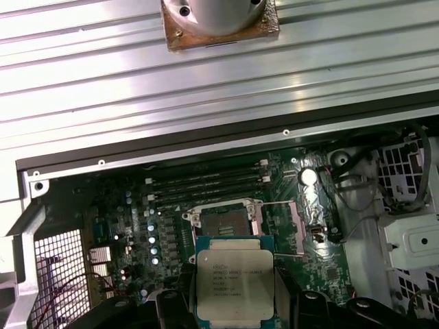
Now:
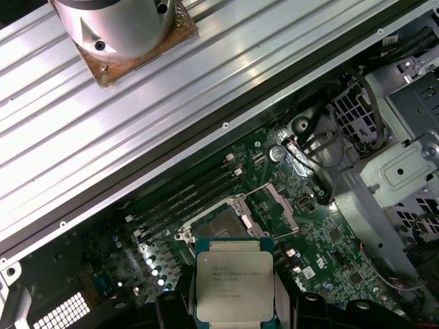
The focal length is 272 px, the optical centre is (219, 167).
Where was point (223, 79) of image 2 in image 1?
[284, 87]
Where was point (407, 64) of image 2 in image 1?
out of view
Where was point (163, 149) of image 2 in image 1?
[219, 131]
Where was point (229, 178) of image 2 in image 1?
[254, 181]
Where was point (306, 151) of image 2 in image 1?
[336, 185]
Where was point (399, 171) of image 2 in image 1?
[424, 240]
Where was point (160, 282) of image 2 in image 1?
[153, 250]
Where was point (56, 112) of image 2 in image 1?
[118, 57]
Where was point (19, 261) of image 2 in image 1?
[49, 180]
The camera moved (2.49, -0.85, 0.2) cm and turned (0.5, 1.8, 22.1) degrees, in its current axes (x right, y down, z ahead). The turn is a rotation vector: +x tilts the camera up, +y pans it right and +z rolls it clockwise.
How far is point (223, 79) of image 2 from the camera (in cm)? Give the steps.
In image 1: (284, 87)
Lens distortion: small
Corrected for the turn = (284, 87) rotated by (-0.5, -1.8, -22.1) degrees = (241, 73)
Disparity in x = 241 - 223 = 18 px
Pixels from centre = 241 - 219 = 22 px
Depth = (focal length * move right - pixels from centre * move ahead) / disparity = (272 * 2.49 - 22 * 0.2) / 18 = (677.28 - 4.4) / 18 = 672.88 / 18 = 37.4 cm
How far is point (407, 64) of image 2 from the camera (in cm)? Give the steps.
In image 1: out of view, so can't triangulate
Depth ~ 25.2 cm
